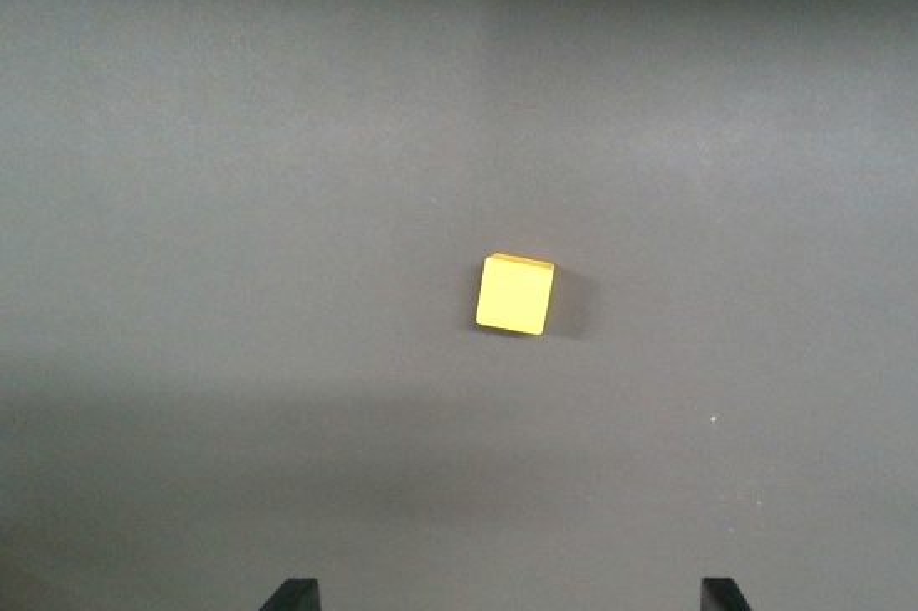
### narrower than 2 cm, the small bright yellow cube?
No.

